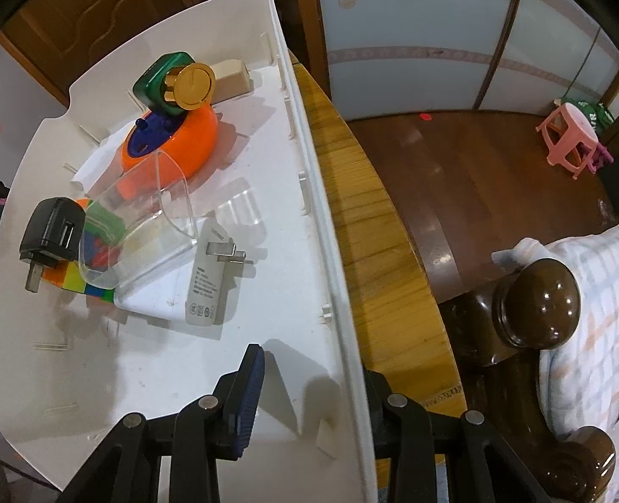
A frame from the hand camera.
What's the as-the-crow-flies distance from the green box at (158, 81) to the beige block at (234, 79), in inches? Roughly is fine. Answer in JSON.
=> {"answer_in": 3}
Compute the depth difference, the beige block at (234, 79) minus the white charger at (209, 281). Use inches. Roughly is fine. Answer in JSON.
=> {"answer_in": 2}
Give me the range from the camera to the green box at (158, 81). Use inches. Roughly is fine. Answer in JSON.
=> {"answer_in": 4}
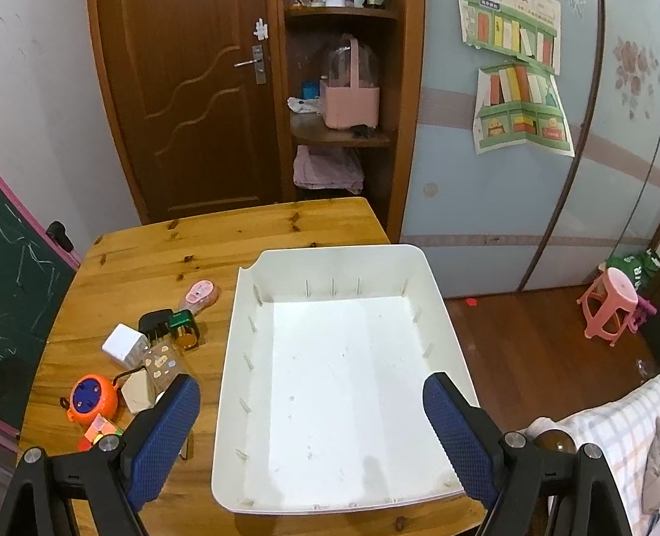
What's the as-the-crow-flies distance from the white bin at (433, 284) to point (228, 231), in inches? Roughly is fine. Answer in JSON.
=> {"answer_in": 16}
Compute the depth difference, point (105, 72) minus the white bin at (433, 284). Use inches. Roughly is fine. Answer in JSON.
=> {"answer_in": 23}
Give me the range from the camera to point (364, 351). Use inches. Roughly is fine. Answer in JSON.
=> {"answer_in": 15}
